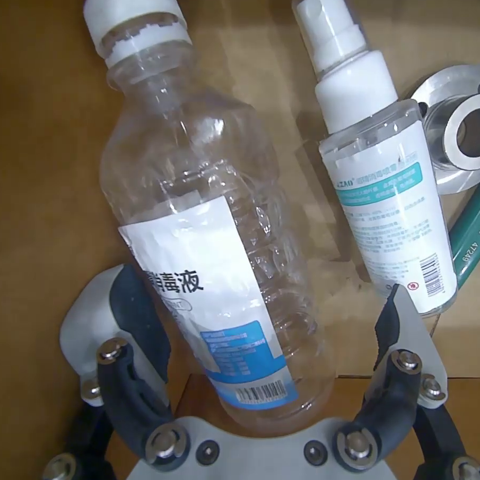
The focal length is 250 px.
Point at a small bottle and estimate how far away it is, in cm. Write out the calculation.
Location: (376, 155)
Edge pixels: (324, 162), (425, 139)
Span in pixels = sqrt((425 - 324)**2 + (162 - 139)**2) = 104 px
Actual span ~ 3.7 cm
Depth = focal length * actual span / span in pixels = 250 * 3.7 / 104 = 8.9 cm
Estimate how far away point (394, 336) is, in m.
0.10
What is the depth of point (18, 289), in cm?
7.4
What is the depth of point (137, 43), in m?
0.07
